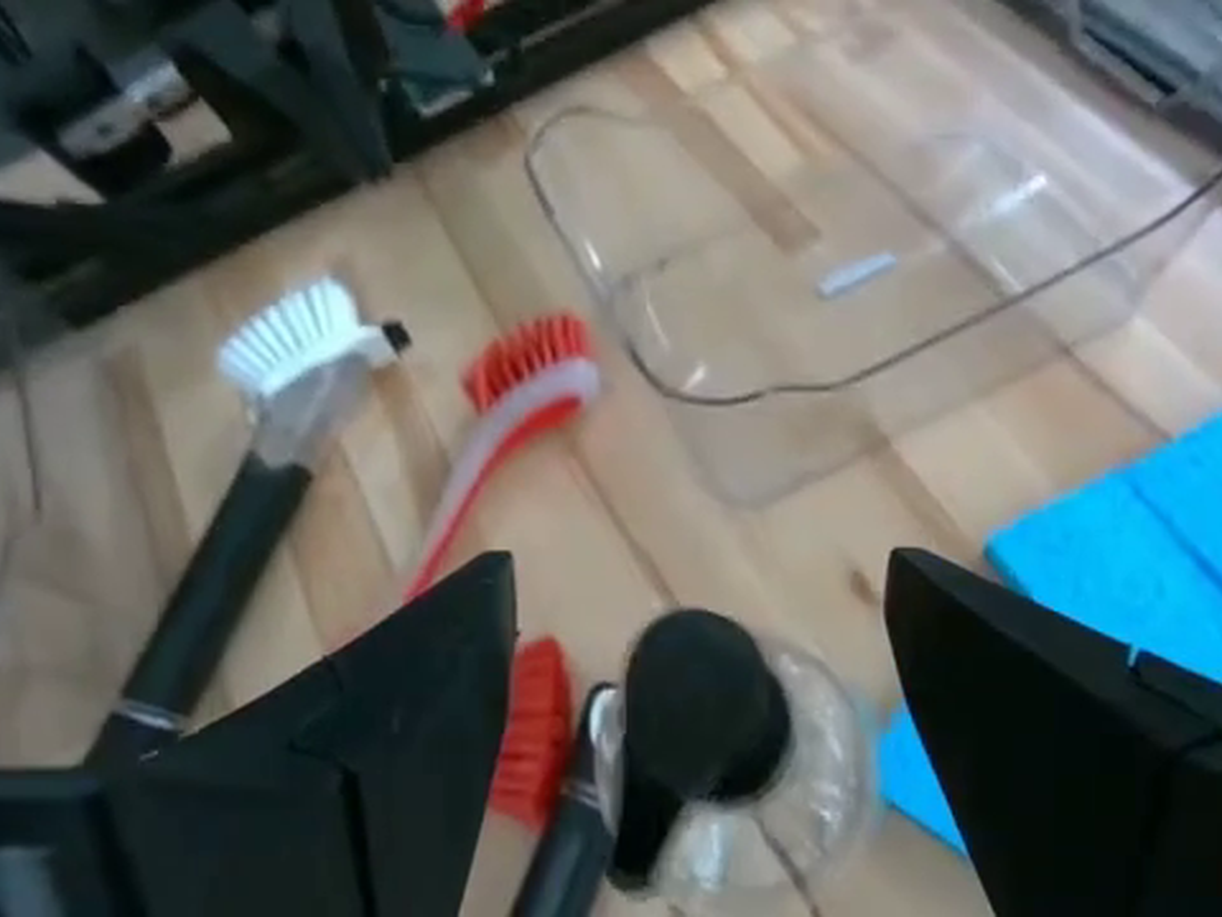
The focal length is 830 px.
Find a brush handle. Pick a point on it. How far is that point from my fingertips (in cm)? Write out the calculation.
Where the fingertips would meet: pixel (724, 602), depth ≈ 10.9 cm
Brush handle: pixel (174, 671), depth ≈ 34.6 cm
Ahead = object depth - fingertip depth = 34.6 - 10.9 = 23.7 cm
Right of the fingertips ≈ -20.8 cm
Down from the fingertips ≈ 7.0 cm
Total distance = sqrt(ahead^2 + right^2 + down^2) = sqrt(23.7^2 + (-20.8)^2 + 7.0^2) = 32.3 cm
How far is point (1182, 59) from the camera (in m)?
0.424
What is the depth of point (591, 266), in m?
0.442
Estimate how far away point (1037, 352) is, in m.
0.374
